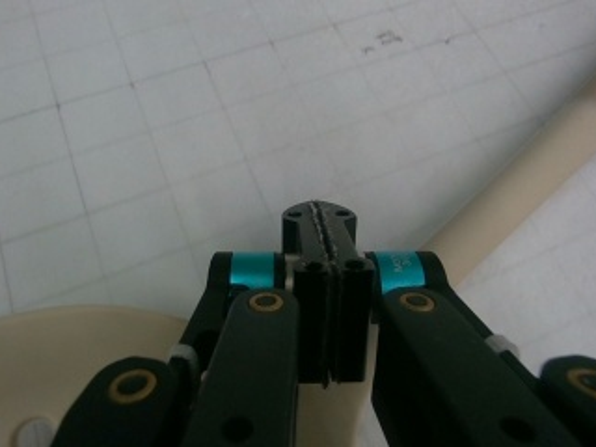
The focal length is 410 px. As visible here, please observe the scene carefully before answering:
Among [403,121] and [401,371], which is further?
[403,121]

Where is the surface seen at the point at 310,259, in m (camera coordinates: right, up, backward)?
(0.002, -0.007, -0.079)

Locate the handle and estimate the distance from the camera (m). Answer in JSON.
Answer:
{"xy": [570, 140], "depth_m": 0.131}

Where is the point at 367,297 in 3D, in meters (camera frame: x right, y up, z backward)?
(0.013, -0.014, -0.076)

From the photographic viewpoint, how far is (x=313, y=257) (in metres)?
0.080

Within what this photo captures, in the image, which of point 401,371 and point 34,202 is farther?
point 34,202

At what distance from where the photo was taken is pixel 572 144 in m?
0.131

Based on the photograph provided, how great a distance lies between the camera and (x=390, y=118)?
0.129 metres

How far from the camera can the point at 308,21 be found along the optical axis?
140 mm

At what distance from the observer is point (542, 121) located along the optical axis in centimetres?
13.4

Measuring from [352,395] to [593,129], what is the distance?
0.116 meters

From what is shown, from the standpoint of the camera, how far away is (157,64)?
0.130 meters

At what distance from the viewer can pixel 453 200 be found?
121 mm

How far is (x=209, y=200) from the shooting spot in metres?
0.115

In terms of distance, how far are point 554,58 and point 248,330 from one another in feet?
0.477

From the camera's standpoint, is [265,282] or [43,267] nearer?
[265,282]

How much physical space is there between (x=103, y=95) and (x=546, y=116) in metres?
0.143
